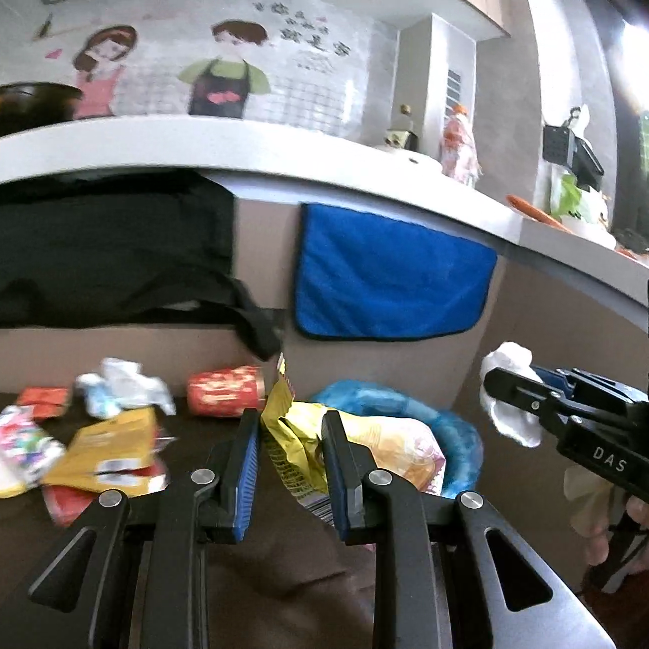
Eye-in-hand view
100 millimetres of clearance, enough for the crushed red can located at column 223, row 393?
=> yes
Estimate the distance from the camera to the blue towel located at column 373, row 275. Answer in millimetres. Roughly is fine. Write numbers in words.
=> three hundred seventy-eight millimetres
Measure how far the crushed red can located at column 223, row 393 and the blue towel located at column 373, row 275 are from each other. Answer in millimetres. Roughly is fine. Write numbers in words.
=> two hundred thirty-five millimetres
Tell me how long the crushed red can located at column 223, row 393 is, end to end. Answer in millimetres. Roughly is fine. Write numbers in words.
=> ninety-two millimetres
